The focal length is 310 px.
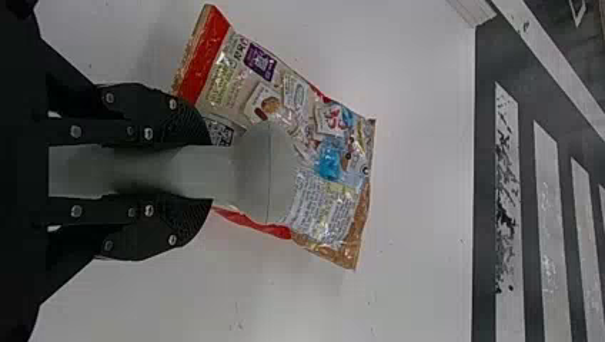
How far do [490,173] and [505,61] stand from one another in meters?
1.188

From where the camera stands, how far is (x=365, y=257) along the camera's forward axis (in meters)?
0.365

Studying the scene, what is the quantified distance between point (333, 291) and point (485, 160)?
2.245 m

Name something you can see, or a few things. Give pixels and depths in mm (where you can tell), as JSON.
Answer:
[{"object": "scanner", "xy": [267, 171]}, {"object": "bag", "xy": [328, 156], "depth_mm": 299}]

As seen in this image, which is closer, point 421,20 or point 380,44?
point 380,44

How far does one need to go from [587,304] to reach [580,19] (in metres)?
4.215

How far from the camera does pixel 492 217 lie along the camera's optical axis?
2.122 m

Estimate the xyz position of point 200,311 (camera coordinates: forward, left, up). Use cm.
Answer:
(25.0, 8.7, -11.5)

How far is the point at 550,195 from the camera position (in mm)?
2812

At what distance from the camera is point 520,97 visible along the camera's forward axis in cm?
276.9

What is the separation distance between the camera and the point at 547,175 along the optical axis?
2.847 metres

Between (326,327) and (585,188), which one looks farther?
(585,188)

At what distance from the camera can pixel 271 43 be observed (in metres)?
0.337

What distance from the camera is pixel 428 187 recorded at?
18.08 inches

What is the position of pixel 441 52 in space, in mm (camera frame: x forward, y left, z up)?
(550, -240, 211)

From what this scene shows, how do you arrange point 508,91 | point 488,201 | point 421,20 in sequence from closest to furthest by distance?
point 421,20
point 488,201
point 508,91

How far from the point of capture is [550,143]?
3.041m

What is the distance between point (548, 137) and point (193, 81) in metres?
3.736
